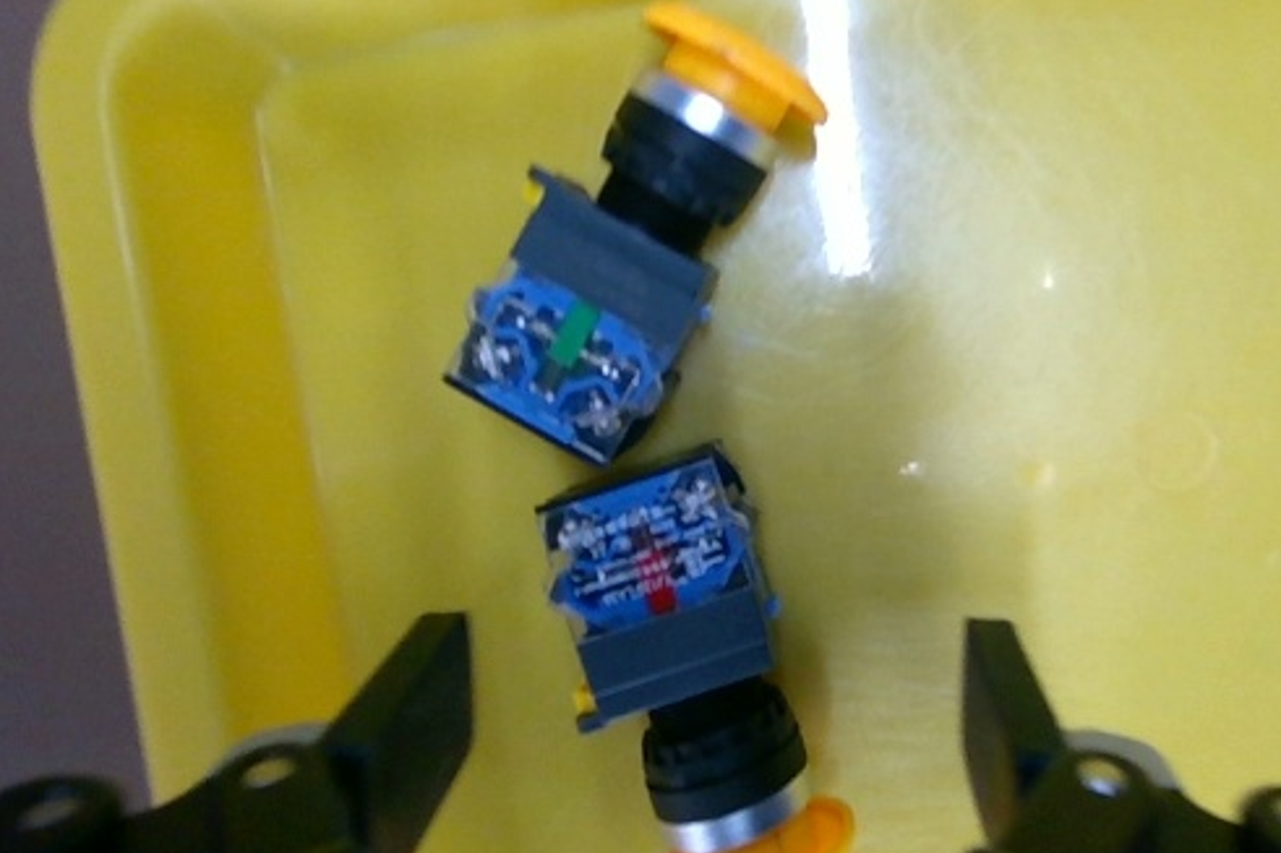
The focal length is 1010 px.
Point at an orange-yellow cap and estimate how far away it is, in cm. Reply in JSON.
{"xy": [713, 58], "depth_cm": 17.1}
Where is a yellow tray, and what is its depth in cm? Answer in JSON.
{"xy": [1170, 324], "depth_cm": 20.3}
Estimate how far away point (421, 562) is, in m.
0.20
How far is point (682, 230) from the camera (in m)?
0.18
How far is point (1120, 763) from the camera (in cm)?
10.9
